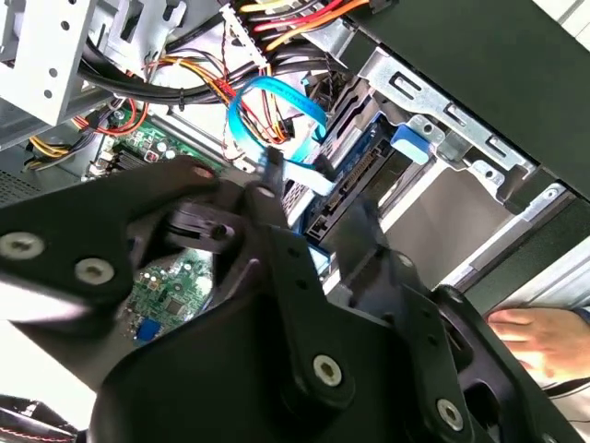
Now determine: the spot at (487, 394) or the spot at (372, 125), which is farther from the camera? Return JSON. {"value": "spot at (372, 125)"}
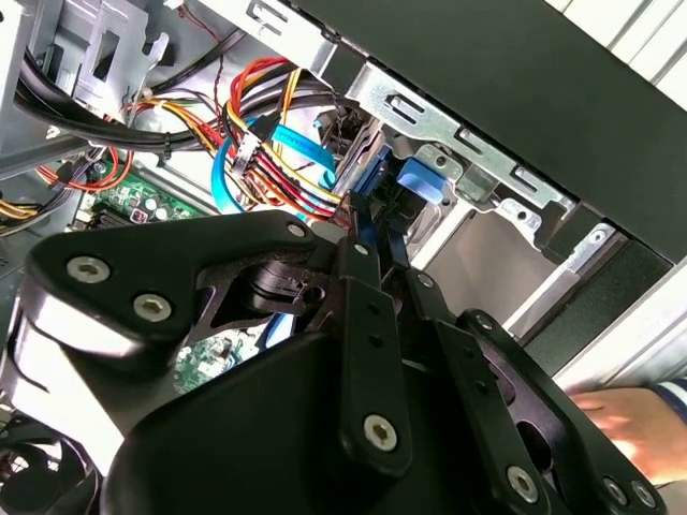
Now determine: the spot at (642, 279) or the spot at (433, 67), which is farther from the camera? Return JSON. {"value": "spot at (642, 279)"}
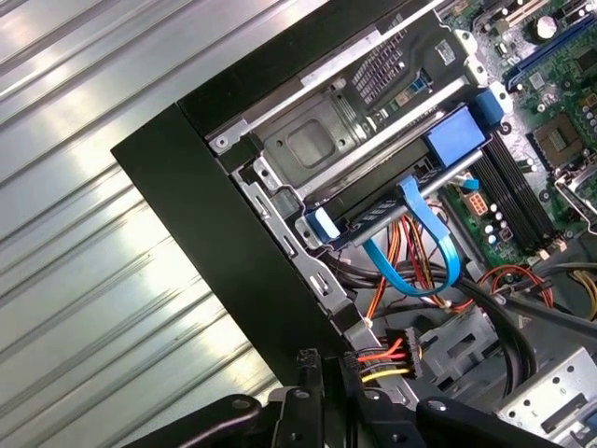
Now determine: the spot at (380, 143) or the spot at (585, 285), which is farther from the camera? Return JSON. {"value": "spot at (585, 285)"}
